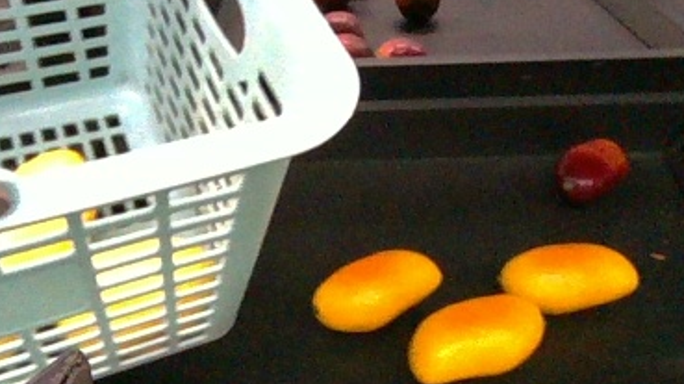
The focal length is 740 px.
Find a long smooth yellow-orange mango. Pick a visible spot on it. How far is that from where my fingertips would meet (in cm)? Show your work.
Where the fingertips would meet: pixel (392, 382), depth ~ 10.0 cm
Long smooth yellow-orange mango: pixel (377, 286), depth ~ 61.4 cm
Ahead = object depth - fingertip depth = 61.4 - 10.0 = 51.4 cm
Right of the fingertips ~ 2.8 cm
Down from the fingertips ~ 3.5 cm
Total distance = sqrt(ahead**2 + right**2 + down**2) = sqrt(51.4**2 + 2.8**2 + 3.5**2) = 51.6 cm
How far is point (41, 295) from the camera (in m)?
0.269
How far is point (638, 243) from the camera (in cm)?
74.5
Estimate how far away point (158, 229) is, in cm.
26.9
